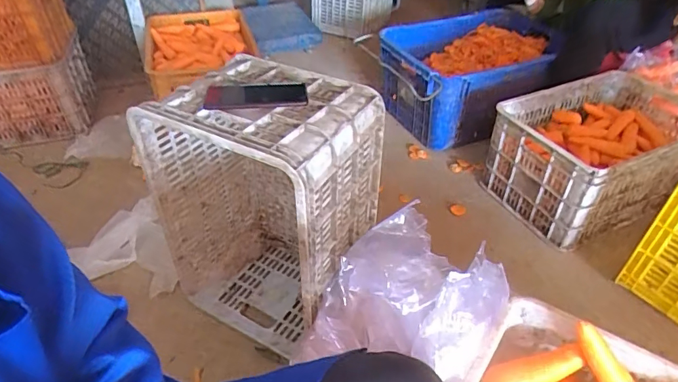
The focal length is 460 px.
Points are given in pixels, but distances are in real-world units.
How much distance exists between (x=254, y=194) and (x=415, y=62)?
2.076 ft

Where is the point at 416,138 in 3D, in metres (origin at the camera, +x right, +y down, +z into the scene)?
(0.250, -0.170, 1.463)

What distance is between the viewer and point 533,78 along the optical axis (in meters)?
1.362

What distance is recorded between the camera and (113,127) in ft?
5.062

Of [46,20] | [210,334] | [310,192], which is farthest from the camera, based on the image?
[46,20]

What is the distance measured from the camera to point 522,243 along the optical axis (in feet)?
4.050

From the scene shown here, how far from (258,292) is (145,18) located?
1.319m

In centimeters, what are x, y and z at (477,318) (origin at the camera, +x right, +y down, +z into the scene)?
(18.8, 17.4, 62.1)

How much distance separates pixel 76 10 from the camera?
188.3 cm

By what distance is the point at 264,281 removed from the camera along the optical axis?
105.5 cm

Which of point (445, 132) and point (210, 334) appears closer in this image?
point (210, 334)

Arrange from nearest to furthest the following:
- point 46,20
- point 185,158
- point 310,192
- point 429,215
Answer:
point 310,192, point 185,158, point 429,215, point 46,20

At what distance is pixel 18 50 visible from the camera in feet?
4.629

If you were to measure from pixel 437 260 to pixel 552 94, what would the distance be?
2.509 ft

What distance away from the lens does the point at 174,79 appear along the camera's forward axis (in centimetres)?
132.4

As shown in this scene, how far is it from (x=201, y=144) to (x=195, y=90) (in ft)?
0.400

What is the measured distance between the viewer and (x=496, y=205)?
50.59 inches

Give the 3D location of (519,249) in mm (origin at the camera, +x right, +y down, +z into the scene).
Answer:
(483, 157, 1219)

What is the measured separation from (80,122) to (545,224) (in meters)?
1.496

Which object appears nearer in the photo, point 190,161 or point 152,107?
point 152,107

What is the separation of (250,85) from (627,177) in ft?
2.960

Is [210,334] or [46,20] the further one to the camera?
[46,20]

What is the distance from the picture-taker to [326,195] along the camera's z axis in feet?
2.350
